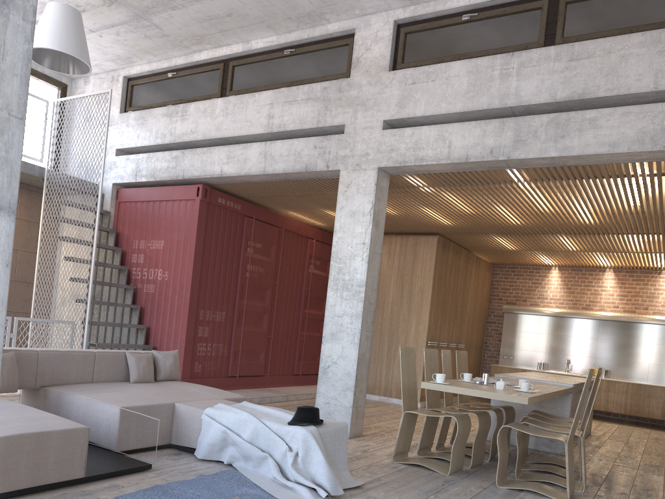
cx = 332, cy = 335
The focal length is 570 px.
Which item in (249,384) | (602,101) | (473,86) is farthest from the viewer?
(249,384)

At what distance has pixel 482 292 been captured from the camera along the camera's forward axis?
13259 mm

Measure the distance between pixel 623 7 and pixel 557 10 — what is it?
62cm

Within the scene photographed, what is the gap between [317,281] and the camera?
11.3m

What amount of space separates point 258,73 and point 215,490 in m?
6.07

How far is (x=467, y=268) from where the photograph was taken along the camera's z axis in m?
12.2

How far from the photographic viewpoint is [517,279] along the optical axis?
44.6 feet

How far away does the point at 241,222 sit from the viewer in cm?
925

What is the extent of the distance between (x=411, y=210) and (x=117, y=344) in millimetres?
4841

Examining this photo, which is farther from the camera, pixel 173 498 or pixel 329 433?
pixel 329 433

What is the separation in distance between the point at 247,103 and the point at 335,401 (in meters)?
4.29

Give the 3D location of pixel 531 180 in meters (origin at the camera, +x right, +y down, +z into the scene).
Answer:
(2.32, -1.80, 6.63)

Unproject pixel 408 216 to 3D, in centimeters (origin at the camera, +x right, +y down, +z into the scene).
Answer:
(124, -196, 936)

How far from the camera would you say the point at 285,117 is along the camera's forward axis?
7507 millimetres

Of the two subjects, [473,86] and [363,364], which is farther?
[363,364]

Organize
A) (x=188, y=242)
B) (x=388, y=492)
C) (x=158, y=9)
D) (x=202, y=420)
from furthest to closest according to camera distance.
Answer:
(x=188, y=242), (x=158, y=9), (x=202, y=420), (x=388, y=492)

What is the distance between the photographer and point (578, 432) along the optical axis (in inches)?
220

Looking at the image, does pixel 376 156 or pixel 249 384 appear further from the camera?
pixel 249 384

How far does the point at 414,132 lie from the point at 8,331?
5563 millimetres

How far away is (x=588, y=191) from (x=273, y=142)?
404cm

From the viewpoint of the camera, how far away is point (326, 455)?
4767mm

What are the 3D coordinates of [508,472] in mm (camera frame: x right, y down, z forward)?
(1825, 1426, 5918)

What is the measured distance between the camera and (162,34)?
7.98m
